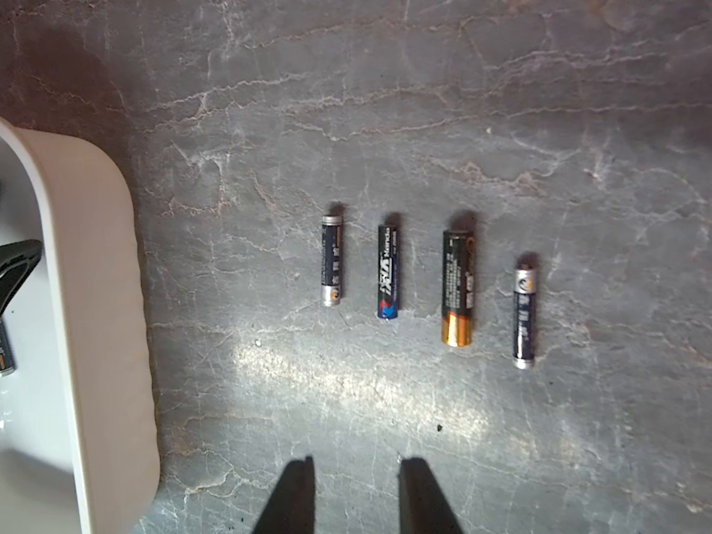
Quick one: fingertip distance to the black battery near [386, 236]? 5.0 in
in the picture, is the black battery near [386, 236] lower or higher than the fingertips higher
